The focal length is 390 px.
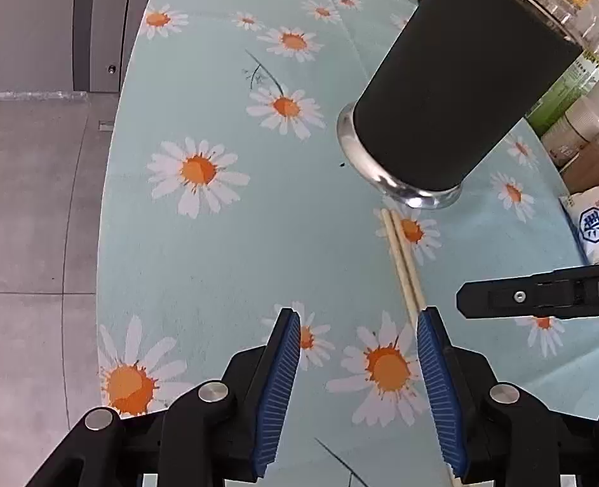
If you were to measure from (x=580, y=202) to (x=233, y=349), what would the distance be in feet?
1.240

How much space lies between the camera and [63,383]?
85.6 centimetres

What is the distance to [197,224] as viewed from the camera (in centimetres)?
21.4

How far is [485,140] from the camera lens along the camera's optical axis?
0.237 metres

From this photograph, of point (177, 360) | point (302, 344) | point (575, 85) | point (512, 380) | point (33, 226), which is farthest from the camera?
point (33, 226)

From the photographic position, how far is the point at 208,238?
8.33 inches

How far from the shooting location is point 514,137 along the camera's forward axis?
40.8cm

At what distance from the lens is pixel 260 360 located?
9.6 centimetres

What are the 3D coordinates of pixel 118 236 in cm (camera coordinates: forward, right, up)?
(19.3, -9.7, 0.2)

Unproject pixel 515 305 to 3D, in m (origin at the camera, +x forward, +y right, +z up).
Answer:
(0.160, 0.098, -0.030)

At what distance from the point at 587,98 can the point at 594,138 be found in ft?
0.186

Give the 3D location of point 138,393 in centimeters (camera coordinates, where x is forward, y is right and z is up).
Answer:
(15.9, -7.5, -6.7)

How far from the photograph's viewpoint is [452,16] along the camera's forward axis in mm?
185

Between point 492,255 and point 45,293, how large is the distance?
111.8 cm

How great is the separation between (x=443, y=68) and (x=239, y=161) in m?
0.139

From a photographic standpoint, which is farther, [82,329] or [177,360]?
[82,329]

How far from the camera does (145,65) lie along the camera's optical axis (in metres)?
0.264

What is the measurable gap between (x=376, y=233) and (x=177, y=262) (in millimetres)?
129

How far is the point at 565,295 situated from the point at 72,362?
3.597 feet

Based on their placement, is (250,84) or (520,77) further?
(250,84)

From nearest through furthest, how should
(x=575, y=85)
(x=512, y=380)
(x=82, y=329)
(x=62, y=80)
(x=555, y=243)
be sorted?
(x=512, y=380), (x=555, y=243), (x=575, y=85), (x=82, y=329), (x=62, y=80)

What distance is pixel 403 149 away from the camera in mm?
257

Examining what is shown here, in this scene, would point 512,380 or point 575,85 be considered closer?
point 512,380
